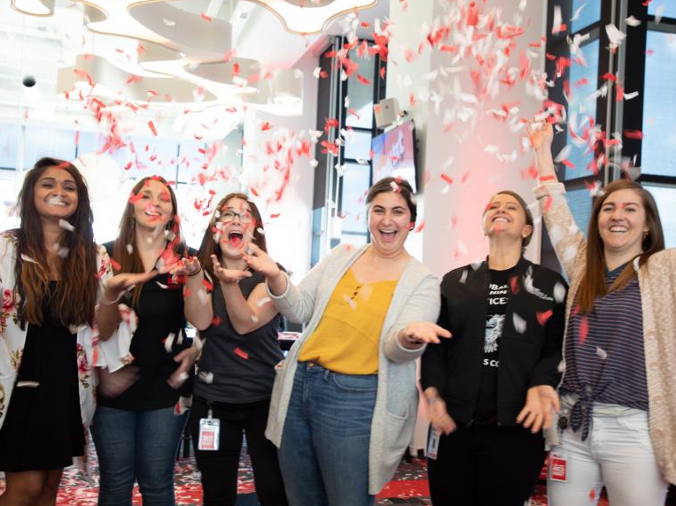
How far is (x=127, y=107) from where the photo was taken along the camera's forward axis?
32.9ft

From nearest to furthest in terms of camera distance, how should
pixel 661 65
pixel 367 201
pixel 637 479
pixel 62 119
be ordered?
pixel 637 479
pixel 367 201
pixel 661 65
pixel 62 119

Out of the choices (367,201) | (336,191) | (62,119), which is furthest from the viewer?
(62,119)

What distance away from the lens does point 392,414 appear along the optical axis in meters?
2.37

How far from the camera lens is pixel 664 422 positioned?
2185 millimetres

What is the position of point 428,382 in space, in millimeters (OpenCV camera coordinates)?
(309, 444, 2488)

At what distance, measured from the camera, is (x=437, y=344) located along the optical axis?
8.24 feet

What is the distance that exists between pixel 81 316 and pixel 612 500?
1844mm

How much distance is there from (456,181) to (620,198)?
3806 millimetres

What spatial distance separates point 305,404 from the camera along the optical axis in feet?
7.99

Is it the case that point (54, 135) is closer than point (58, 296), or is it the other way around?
point (58, 296)

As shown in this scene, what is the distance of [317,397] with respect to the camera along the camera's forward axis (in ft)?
7.89

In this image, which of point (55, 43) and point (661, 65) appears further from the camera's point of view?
point (55, 43)

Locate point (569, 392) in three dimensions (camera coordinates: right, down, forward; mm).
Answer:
(756, 456, 2376)

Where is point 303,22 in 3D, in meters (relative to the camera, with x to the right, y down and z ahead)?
(-0.27, -1.82, 5.77)

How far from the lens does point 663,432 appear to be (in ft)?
7.14

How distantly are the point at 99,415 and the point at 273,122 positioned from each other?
36.5ft

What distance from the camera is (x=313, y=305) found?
262 cm

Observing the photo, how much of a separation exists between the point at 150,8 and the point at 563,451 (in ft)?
17.5

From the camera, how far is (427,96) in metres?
6.21

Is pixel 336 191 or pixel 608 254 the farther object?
pixel 336 191

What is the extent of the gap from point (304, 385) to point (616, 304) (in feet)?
3.46

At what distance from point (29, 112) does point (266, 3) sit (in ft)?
38.6
